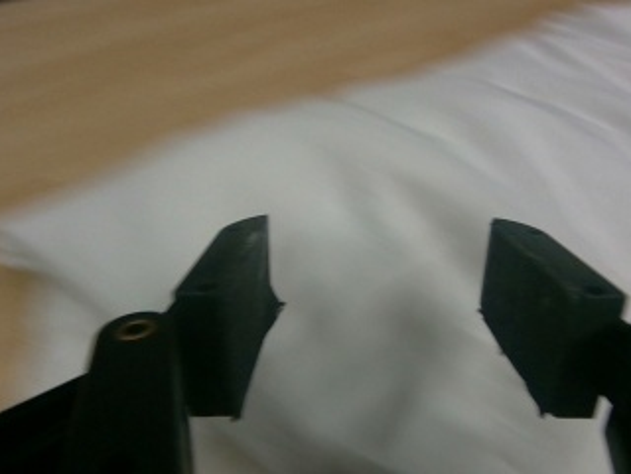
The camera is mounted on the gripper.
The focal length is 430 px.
Measured point to point, the surface at <135, 143> and the surface at <50, 220> are 67 mm apart.
From the lens, the surface at <50, 220> is about 205 mm away.
distance from the surface at <348, 370> to the surface at <419, 58> is roughly 226 mm
The camera sees the surface at <16, 184> at a depth of 229 mm.
